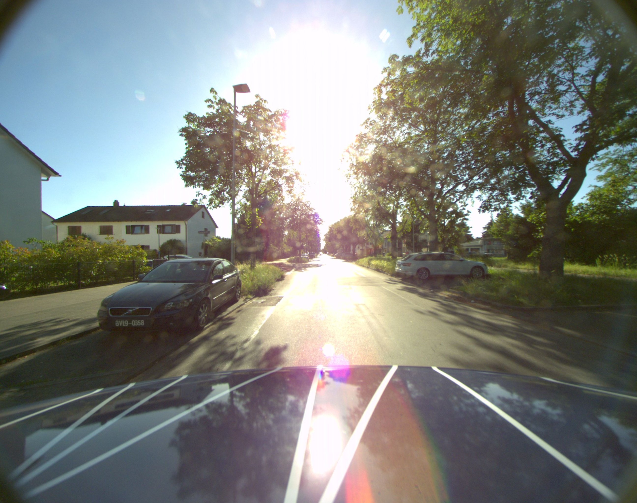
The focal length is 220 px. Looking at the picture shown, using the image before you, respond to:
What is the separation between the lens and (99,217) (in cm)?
3139

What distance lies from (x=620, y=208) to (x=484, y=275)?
881 cm

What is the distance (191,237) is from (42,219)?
60.2ft

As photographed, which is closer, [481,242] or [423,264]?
[423,264]

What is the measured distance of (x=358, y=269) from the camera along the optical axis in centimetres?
2174

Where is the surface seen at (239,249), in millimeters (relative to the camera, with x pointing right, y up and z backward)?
(-10213, 596, -28590)

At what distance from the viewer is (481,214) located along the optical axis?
467 inches

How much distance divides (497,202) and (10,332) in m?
16.0

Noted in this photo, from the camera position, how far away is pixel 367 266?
23.8m

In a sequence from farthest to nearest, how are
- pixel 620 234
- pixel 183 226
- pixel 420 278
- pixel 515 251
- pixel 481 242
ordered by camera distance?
pixel 481 242, pixel 183 226, pixel 515 251, pixel 620 234, pixel 420 278

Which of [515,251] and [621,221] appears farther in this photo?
[515,251]

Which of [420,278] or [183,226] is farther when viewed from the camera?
[183,226]

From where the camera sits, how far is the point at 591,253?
44.9 feet

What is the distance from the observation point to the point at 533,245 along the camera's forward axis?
18530 mm

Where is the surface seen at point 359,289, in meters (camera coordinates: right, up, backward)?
(1.78, -1.60, -9.97)

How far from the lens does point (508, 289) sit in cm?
791

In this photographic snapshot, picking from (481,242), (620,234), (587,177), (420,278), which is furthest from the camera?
(481,242)

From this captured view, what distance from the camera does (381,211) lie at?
2448 cm

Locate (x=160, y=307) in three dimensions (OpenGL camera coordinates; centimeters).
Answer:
(-287, -97, -404)

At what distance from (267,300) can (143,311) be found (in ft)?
14.9

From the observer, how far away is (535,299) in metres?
6.48

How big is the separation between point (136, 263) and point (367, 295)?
1183 centimetres

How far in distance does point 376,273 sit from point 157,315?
51.9 ft
